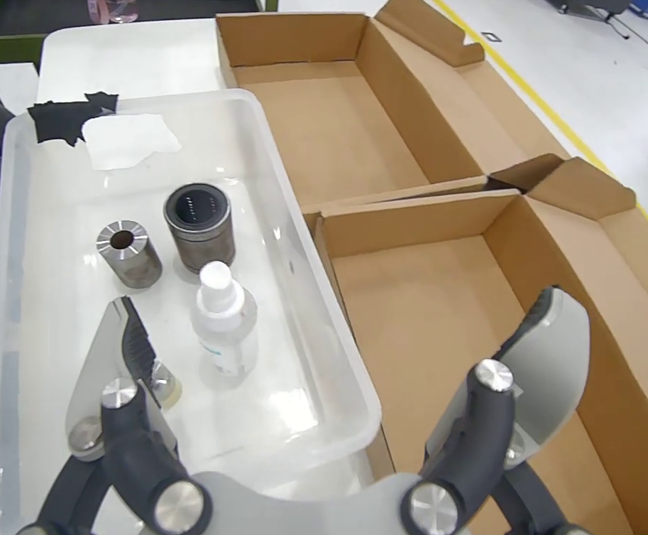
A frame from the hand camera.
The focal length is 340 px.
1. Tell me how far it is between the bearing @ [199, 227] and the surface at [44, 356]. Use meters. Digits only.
0.162
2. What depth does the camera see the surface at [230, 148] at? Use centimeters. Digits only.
34.0
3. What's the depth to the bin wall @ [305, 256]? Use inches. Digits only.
9.1
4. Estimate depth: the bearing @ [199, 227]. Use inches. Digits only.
10.1
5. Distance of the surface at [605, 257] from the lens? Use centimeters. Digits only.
36.7
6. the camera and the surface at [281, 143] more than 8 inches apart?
yep
